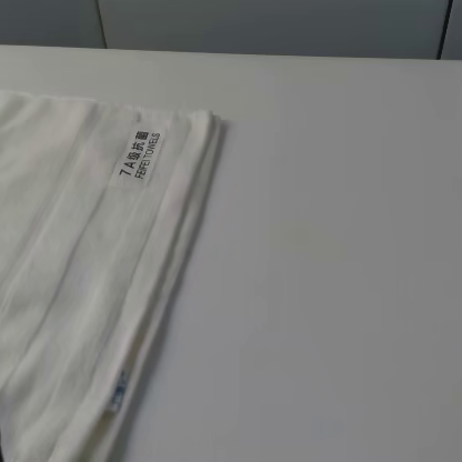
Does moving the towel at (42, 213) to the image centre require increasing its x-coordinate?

yes

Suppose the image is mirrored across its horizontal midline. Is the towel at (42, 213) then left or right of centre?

left

